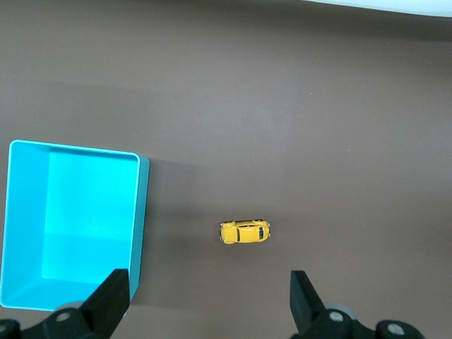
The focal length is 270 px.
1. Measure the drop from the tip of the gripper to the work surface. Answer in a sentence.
The drop is 44.9 centimeters.
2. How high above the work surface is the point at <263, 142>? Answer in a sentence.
It's 0.0 centimeters up.
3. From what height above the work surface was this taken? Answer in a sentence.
It's 61.0 centimeters up.
